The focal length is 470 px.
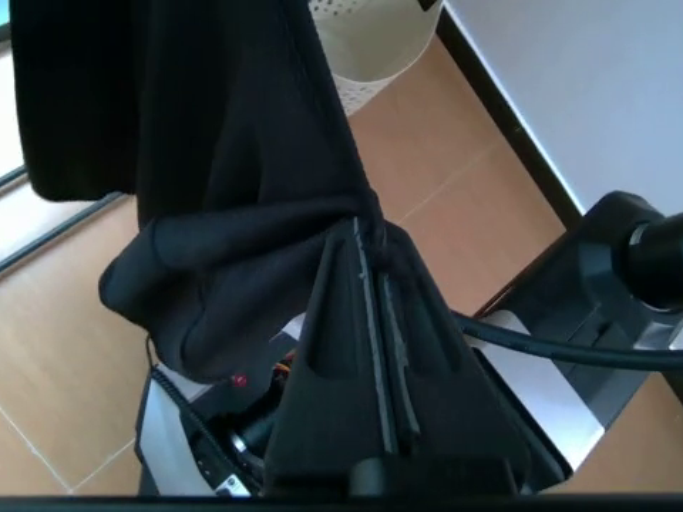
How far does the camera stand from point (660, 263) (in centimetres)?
41.5

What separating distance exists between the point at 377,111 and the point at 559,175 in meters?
0.665

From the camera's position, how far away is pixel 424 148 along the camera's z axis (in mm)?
1503

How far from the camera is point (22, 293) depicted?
1.040 metres

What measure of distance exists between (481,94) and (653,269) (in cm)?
134.4

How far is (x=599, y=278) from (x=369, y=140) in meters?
1.075

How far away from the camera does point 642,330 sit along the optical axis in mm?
440

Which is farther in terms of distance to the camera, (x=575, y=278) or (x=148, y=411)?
(x=148, y=411)

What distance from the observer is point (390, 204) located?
1.419 metres

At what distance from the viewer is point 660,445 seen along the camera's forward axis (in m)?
1.739

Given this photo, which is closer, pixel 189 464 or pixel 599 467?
pixel 189 464

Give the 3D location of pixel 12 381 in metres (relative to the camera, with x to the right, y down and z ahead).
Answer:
(-0.722, 0.276, 0.999)

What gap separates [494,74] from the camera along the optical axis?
1.549m

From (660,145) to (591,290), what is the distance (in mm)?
1136

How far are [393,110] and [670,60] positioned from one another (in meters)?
0.729

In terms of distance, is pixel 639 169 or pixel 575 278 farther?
pixel 639 169

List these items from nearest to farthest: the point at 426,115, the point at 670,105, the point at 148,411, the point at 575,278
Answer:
the point at 575,278
the point at 148,411
the point at 670,105
the point at 426,115

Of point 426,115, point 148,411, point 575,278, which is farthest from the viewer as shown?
point 426,115

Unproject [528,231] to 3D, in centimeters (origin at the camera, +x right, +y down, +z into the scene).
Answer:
(63.3, -8.6, 159.7)

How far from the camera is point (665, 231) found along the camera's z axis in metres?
0.420

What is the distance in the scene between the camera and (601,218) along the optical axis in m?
0.468

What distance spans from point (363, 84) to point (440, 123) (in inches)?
22.03

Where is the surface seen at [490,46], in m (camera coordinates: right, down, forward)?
(0.473, -0.672, 1.495)
